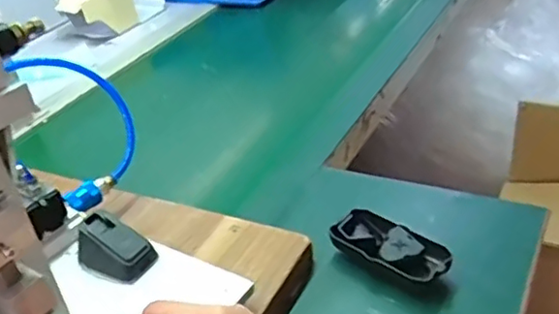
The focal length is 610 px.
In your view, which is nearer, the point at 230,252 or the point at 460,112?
the point at 230,252

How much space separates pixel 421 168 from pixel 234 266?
0.930m

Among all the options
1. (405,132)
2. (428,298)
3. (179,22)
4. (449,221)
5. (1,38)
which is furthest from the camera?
(405,132)

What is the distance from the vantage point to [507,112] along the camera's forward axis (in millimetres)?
1154

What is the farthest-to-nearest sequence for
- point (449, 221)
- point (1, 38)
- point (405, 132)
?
point (405, 132), point (449, 221), point (1, 38)

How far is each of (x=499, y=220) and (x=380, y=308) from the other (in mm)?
172

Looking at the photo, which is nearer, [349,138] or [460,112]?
[349,138]

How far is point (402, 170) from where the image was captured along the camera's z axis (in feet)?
4.737

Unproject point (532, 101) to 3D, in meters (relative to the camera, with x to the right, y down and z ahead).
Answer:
(0.462, -0.102, 1.127)

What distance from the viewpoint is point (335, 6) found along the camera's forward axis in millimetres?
1387

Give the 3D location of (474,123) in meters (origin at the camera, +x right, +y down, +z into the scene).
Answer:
(0.391, -0.067, 1.234)

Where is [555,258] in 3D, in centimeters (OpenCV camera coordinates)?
(36.7, 13.5, 81.8)

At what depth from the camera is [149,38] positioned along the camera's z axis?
1.158 m

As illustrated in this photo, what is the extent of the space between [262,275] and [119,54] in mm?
672

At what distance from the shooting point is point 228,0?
1.218m

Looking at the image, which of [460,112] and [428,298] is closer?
[428,298]

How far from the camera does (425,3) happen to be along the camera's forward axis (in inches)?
45.79

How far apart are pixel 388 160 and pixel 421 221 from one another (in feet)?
2.809

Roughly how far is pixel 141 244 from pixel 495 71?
85.0cm

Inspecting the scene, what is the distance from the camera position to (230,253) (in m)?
0.566

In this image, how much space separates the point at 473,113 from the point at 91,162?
2.448 feet

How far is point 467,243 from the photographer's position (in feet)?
1.897

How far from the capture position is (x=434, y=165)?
1.377 m
